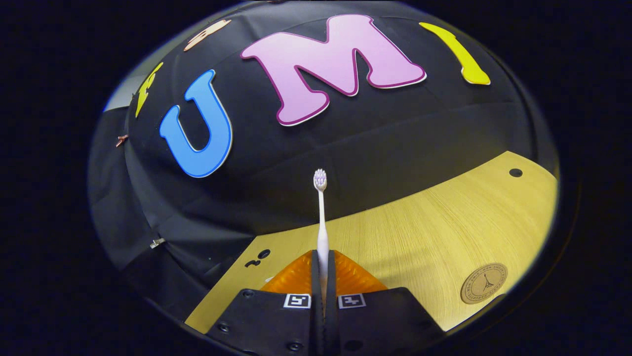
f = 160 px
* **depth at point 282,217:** 19.8in.
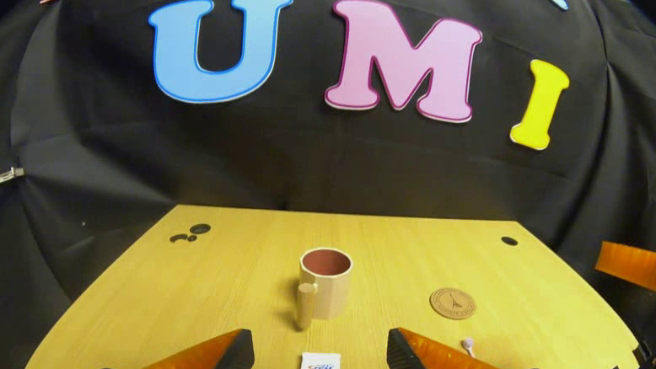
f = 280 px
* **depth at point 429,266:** 20.1in.
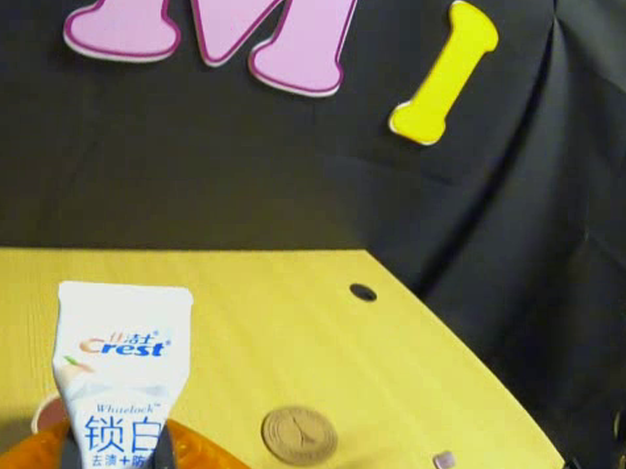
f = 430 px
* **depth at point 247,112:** 19.4in.
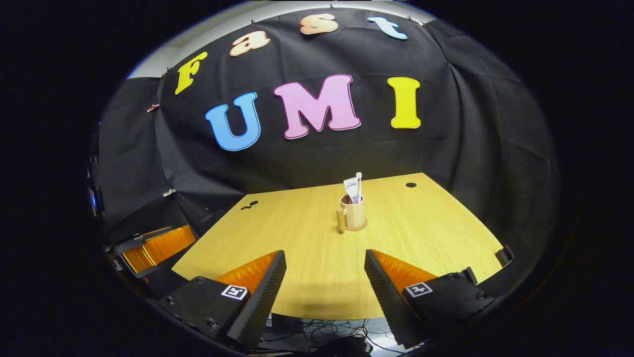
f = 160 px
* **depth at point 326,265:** 14.3in.
